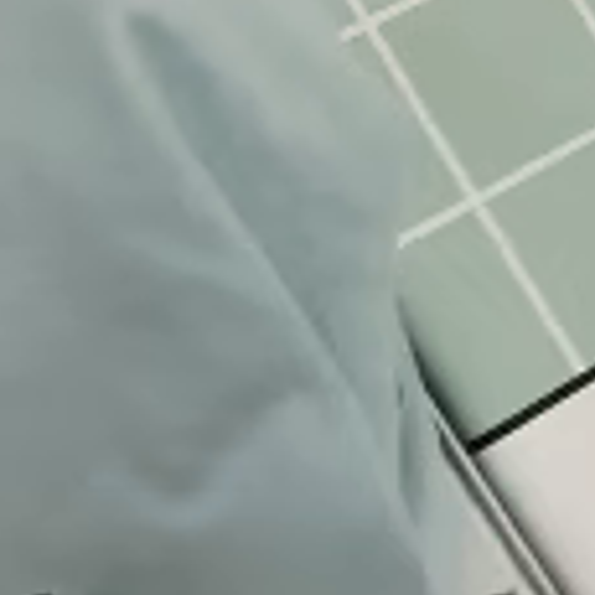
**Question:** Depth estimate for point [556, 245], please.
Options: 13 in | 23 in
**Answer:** 13 in

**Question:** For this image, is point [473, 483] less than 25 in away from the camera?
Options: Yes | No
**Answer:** Yes

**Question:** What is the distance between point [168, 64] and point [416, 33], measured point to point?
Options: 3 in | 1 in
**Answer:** 3 in

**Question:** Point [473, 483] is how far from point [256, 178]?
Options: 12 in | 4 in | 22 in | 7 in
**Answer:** 4 in

